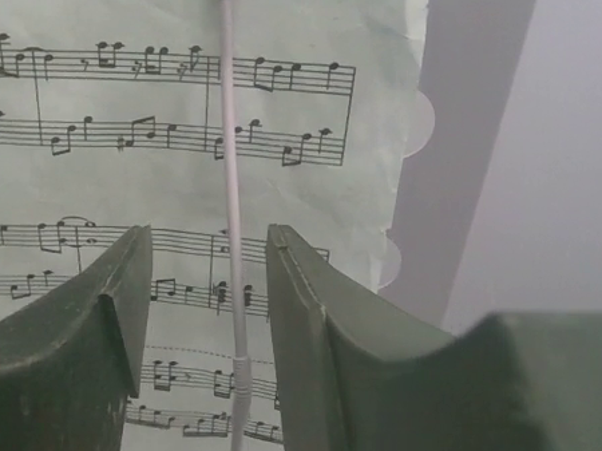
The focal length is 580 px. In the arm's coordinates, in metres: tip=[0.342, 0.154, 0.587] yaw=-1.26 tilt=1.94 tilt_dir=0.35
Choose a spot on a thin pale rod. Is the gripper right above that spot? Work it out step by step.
Thin pale rod: at (233, 170)
Where the gripper would land: (170, 395)
Offset right in the image ≈ 0.011 m
Offset up in the image ≈ 0.009 m
Image right, in the arm's axes = (cos(yaw), sin(yaw)) = (cos(-1.26), sin(-1.26)) = (0.306, -0.952)
Image up, in the arm's axes = (-sin(yaw), cos(yaw)) = (0.952, 0.306)
Move = offset right * image right + offset up * image up = 0.011 * (0.306, -0.952) + 0.009 * (0.952, 0.306) = (0.012, -0.008) m
Target = tip + move = (0.342, 0.154) + (0.012, -0.008) = (0.354, 0.146) m
Length of the move = sqrt(0.012^2 + (-0.008)^2) = 0.014 m
Lined up (within 0.02 m)? 0.014 < 0.02, so yes
